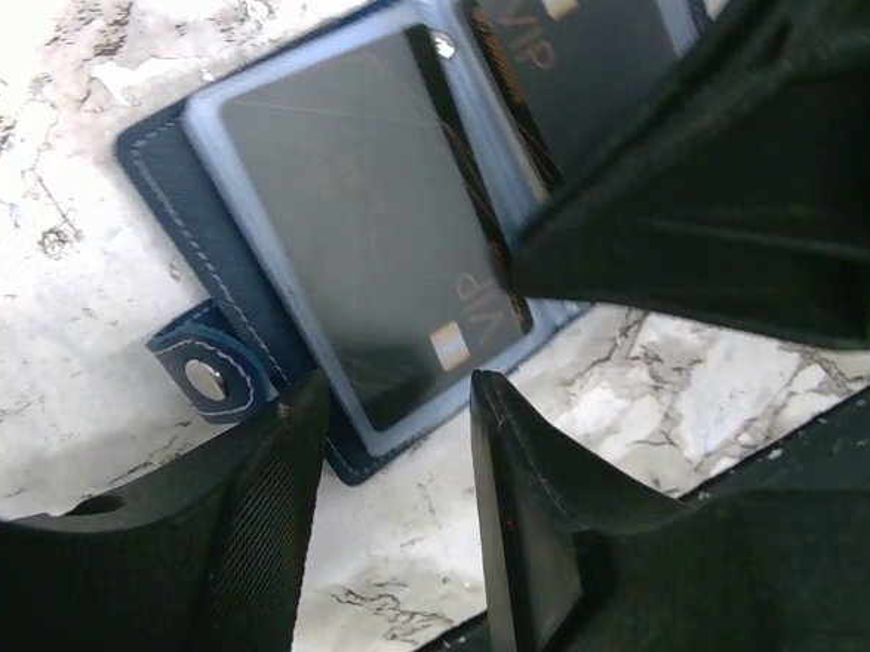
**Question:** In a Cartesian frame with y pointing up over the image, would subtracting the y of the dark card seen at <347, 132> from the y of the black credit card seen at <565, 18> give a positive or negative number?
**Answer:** positive

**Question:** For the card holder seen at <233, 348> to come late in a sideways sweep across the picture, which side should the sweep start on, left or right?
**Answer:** right

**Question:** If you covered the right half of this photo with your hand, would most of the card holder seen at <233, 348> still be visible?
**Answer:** yes

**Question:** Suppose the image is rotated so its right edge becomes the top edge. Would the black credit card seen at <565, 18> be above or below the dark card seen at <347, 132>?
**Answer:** above

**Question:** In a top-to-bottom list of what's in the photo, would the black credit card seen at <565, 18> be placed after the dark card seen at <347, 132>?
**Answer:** no

